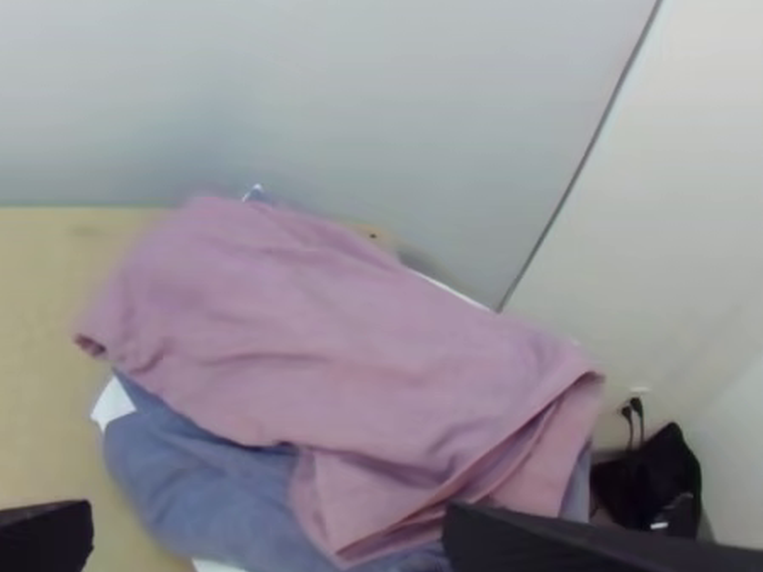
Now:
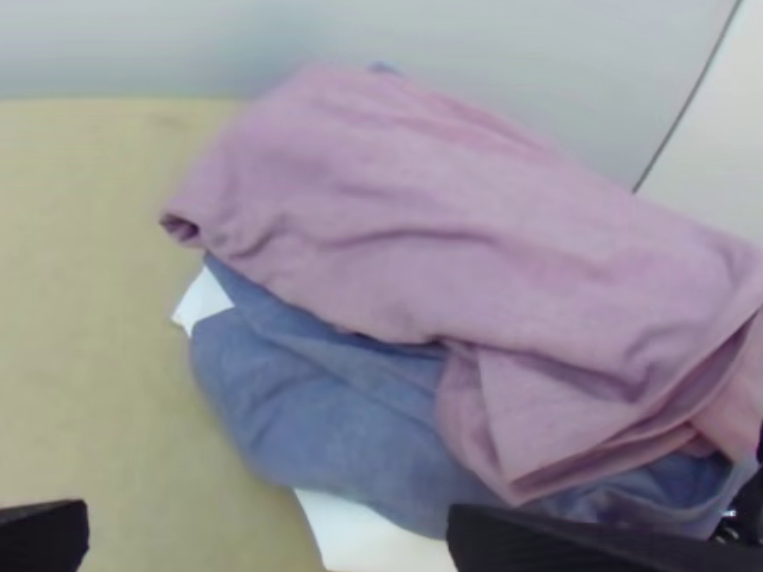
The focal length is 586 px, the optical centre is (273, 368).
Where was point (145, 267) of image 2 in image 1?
[67, 369]
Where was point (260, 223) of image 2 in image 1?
[152, 344]
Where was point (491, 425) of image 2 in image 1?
[322, 509]
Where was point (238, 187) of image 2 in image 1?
[134, 313]
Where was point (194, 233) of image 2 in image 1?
[101, 351]
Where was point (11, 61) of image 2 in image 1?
out of view
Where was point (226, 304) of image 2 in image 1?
[131, 408]
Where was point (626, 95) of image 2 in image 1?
[516, 173]
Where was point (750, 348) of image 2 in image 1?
[549, 432]
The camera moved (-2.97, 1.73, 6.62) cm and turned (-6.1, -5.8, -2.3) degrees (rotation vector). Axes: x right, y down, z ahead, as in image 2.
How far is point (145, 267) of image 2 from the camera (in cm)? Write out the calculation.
In image 1: (67, 369)
Lens distortion: too large to triangulate
Depth ~ 38.4 cm
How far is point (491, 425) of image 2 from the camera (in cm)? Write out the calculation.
In image 1: (322, 509)
Lens distortion: too large to triangulate
Depth ~ 19.1 cm
